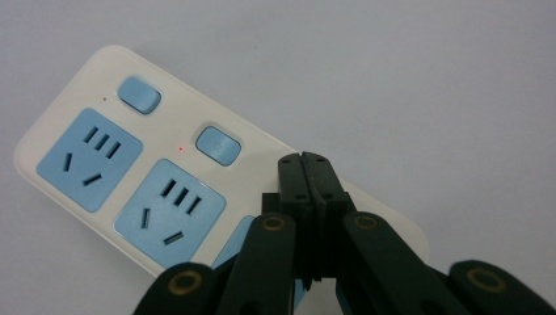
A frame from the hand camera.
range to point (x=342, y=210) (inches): 3.1
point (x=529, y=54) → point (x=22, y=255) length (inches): 11.2
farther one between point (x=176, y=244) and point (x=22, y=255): point (x=22, y=255)
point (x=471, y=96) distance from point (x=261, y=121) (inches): 4.4
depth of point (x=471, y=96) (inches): 5.9
